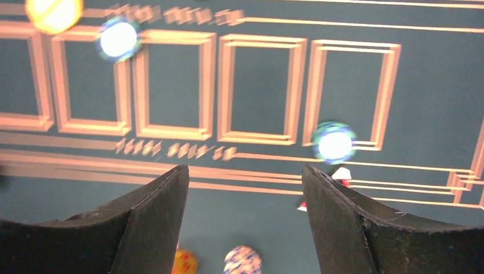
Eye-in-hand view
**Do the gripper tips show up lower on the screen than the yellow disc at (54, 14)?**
yes

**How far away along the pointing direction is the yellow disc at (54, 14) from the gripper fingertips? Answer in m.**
0.182

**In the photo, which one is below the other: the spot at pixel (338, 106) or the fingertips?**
the fingertips

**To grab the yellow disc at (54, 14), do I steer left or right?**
left

